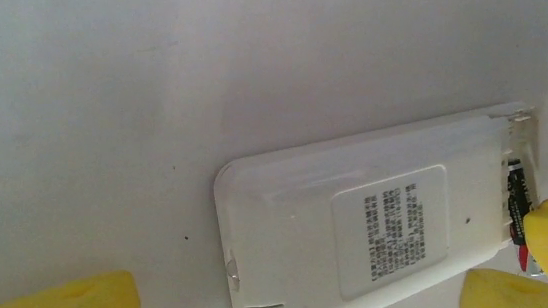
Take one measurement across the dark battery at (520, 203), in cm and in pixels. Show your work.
Actual size ≈ 3.1 cm
Endpoints: (520, 161), (520, 245)
Size in pixels = 245 - 161 = 84 px
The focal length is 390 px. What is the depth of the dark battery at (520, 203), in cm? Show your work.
Distance from the camera = focal length × actual size / size in pixels = 390 × 3.1 / 84 = 14.4 cm
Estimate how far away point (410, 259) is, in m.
0.118
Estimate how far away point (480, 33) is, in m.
0.145
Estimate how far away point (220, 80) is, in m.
0.105
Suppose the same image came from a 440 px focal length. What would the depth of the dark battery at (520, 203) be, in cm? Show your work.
Distance from the camera = focal length × actual size / size in pixels = 440 × 3.1 / 84 = 16.2 cm
